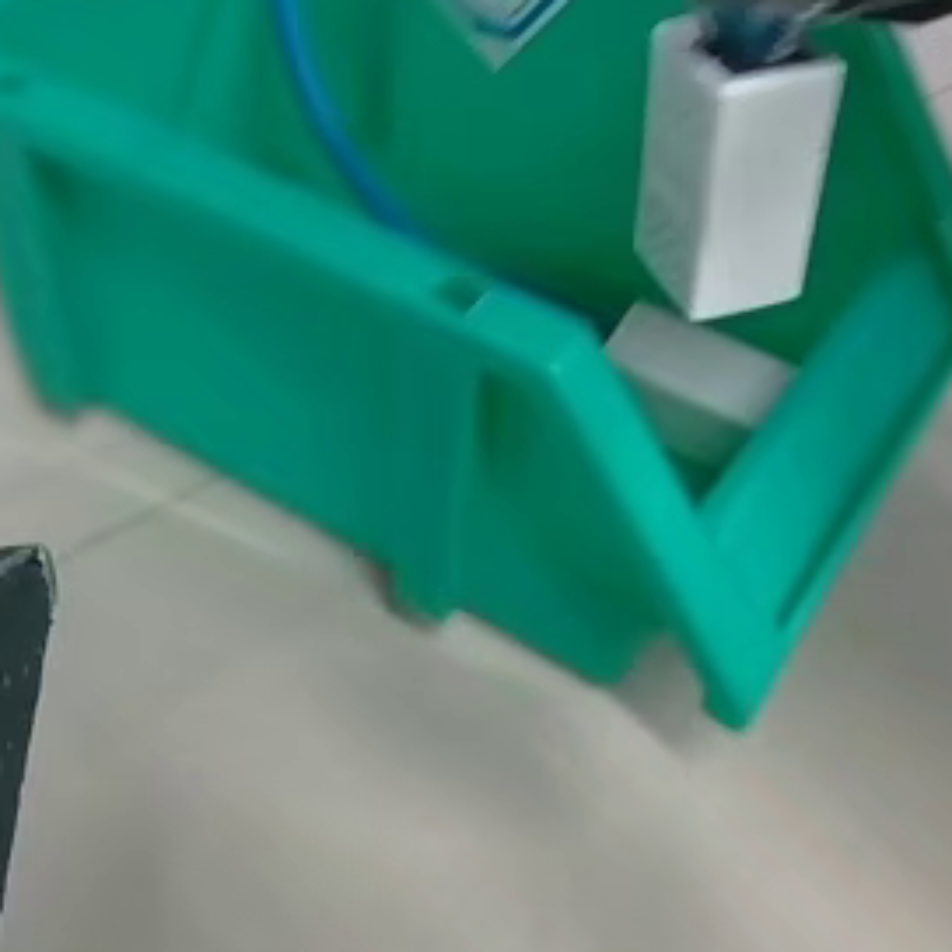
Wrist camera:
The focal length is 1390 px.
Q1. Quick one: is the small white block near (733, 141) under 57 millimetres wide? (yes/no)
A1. Yes.

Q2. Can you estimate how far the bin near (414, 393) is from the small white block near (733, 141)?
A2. 62 millimetres.

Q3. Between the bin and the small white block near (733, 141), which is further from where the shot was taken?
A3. The bin.

